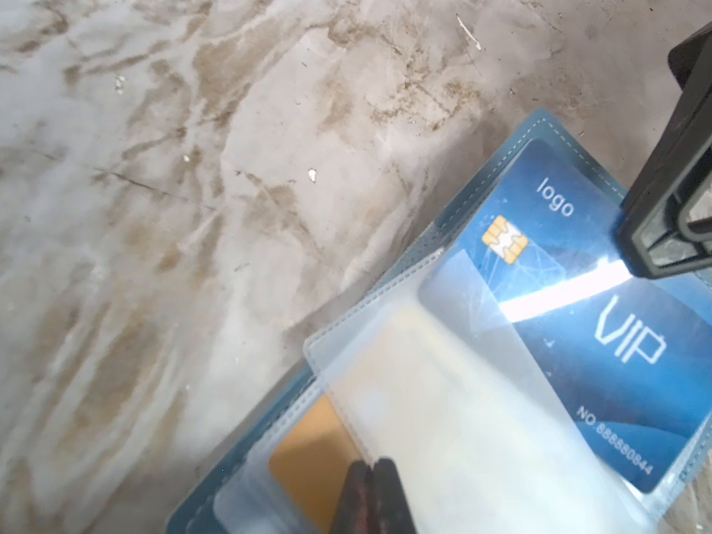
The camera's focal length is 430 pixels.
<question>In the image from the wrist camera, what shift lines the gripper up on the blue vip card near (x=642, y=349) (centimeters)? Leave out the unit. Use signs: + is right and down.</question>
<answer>7.9, -0.4</answer>
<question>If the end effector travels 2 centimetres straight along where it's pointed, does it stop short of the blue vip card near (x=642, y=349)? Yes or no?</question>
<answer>yes</answer>
